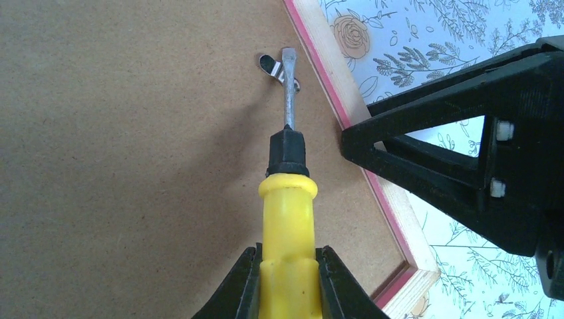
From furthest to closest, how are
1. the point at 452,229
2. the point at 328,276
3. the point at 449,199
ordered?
the point at 452,229, the point at 449,199, the point at 328,276

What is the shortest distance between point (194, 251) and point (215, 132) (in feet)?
0.15

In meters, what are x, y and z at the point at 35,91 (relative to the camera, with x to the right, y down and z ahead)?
(-0.078, -0.021, 0.090)

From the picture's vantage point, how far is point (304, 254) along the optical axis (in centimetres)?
8.0

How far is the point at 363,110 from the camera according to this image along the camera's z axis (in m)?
0.14

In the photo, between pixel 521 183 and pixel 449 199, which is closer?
pixel 521 183

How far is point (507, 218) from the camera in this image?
0.316ft

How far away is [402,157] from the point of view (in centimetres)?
14.0

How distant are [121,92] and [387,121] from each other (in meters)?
0.10

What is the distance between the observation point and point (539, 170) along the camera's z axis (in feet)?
0.28

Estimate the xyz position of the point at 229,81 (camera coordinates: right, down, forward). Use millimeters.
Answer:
(-22, -32, 119)

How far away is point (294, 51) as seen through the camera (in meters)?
0.13

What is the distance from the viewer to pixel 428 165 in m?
0.14

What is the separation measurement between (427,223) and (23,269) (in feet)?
0.64

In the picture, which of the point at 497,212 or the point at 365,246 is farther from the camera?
the point at 365,246

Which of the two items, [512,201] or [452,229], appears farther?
[452,229]

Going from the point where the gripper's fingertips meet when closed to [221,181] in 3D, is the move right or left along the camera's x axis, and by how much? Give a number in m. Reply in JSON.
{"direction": "left", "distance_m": 0.026}

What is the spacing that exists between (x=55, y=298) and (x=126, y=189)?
3.8cm

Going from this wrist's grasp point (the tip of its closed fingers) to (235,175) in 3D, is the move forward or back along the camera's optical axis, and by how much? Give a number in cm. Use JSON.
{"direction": "forward", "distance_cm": 2.1}

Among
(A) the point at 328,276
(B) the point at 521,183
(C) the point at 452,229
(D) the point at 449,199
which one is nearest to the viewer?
(A) the point at 328,276

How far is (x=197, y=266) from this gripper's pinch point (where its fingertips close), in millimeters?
36

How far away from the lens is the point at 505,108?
0.282 ft

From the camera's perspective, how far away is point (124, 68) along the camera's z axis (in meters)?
0.10

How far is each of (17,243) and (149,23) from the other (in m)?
0.08

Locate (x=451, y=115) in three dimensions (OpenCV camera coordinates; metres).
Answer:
(0.058, -0.015, 0.099)

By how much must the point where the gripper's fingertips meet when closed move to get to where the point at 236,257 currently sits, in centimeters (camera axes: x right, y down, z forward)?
(-2.0, 0.5, 1.9)

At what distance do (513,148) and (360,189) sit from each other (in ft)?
0.23
